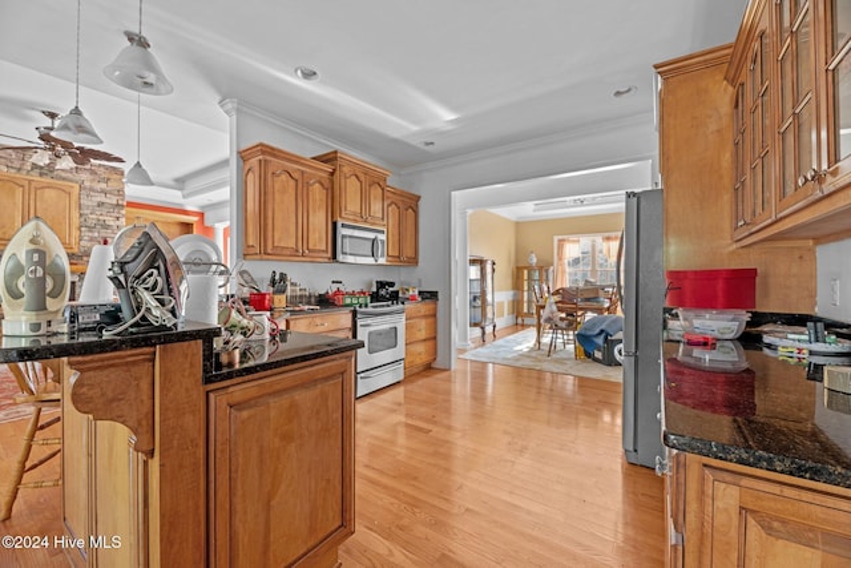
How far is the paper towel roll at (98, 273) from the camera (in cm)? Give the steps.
Opposite edges: (96, 244), (96, 303)
Actual size ≈ 20.6 cm
Size in pixels = 303 - 244 = 59 px
Focal length ≈ 370 px
Depth = focal length * actual size / size in pixels = 370 * 20.6 / 59 = 129.2 cm
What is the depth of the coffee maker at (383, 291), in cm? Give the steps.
Opposite edges: (370, 293), (399, 293)
Actual size ≈ 33.6 cm
Size in pixels = 399 - 370 = 29 px
Depth = focal length * actual size / size in pixels = 370 * 33.6 / 29 = 428.7 cm
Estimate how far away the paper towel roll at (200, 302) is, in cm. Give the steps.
Opposite edges: (200, 274), (200, 323)
Actual size ≈ 15.5 cm
Size in pixels = 323 - 274 = 49 px
Depth = focal length * actual size / size in pixels = 370 * 15.5 / 49 = 117.0 cm
